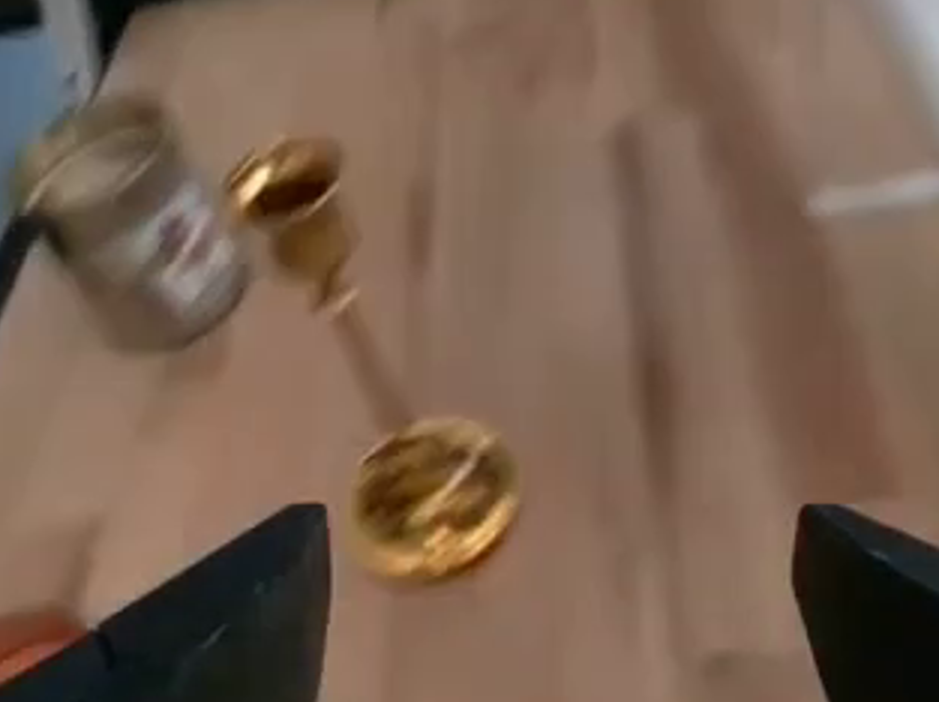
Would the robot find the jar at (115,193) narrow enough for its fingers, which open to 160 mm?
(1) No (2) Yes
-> (2) Yes
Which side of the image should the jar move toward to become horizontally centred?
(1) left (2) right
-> (2) right
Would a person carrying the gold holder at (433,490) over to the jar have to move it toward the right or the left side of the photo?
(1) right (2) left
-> (2) left
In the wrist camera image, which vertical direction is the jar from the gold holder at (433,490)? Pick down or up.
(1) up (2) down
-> (1) up
